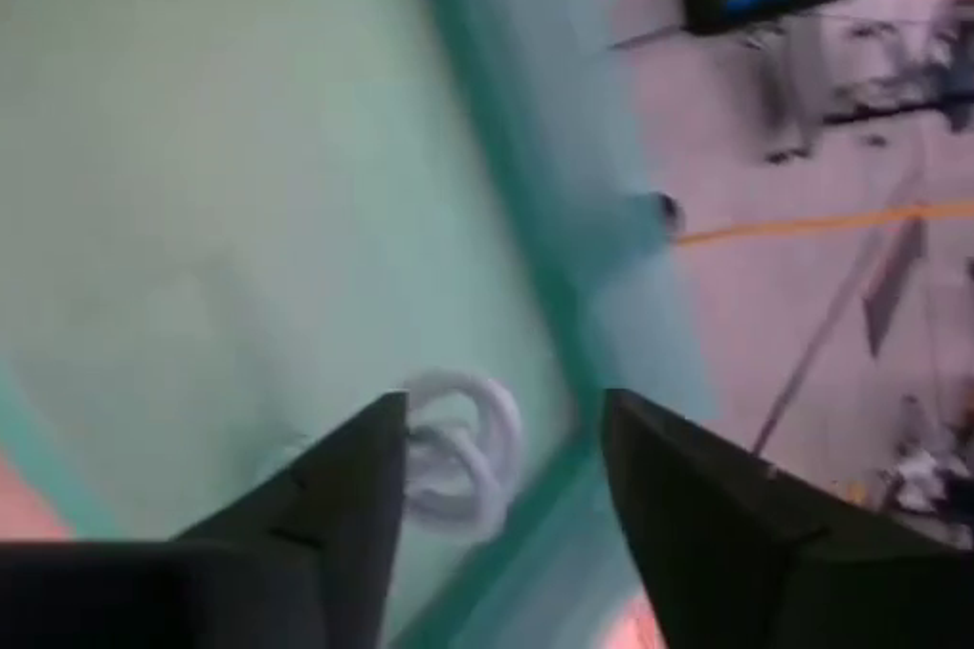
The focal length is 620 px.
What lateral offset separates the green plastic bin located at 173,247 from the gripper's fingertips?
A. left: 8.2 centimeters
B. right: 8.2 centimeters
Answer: A
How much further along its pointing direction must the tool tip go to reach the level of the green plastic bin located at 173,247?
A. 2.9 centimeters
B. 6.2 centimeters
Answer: B
